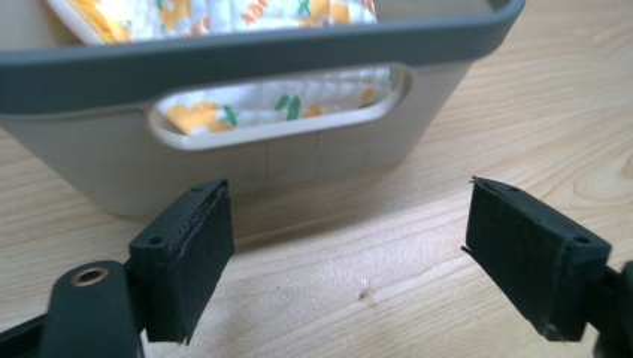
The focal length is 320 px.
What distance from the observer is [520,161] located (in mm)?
191

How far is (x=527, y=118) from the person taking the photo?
0.214m

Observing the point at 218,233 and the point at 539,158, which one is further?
the point at 539,158

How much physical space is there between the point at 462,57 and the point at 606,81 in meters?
0.231

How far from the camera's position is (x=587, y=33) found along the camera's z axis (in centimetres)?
28.9

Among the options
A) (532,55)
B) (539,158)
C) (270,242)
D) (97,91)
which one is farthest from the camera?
(532,55)

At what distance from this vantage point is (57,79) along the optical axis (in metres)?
0.072

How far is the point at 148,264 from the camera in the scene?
0.210 feet

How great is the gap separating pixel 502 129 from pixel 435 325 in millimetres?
136

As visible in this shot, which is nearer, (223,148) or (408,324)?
(223,148)

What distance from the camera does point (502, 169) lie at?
0.612 ft

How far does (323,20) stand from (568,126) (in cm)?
18.8

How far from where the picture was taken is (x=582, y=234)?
0.065 metres

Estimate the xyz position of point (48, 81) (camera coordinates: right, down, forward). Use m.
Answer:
(-0.059, -0.022, 0.071)

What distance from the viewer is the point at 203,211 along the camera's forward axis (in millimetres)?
80

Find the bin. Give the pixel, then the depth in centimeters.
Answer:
(299,160), 13.9 centimeters

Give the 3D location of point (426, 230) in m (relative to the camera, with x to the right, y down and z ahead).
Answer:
(0.055, 0.026, 0.158)

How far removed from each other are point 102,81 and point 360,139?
0.092 meters
